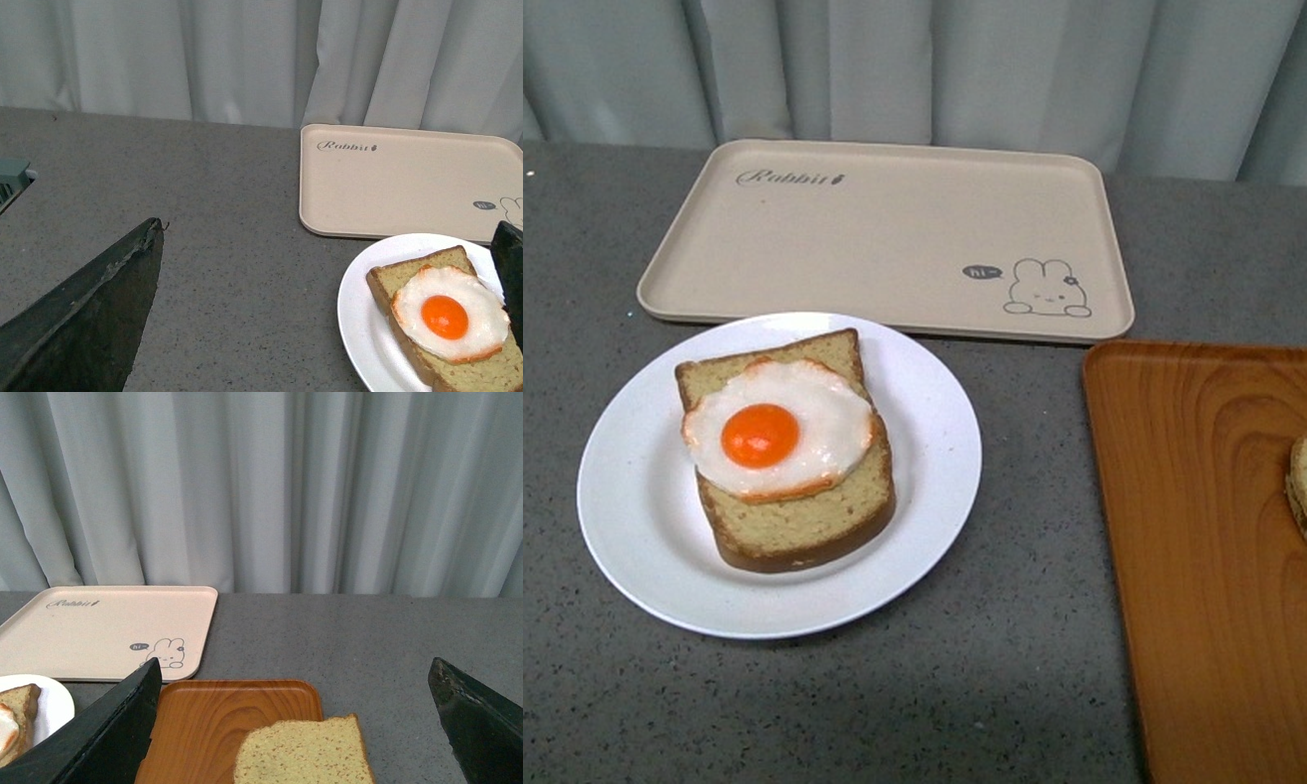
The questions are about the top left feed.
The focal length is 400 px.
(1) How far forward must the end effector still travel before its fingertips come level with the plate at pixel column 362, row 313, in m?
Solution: 0.170 m
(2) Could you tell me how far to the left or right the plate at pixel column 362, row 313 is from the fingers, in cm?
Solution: right by 6.1 cm
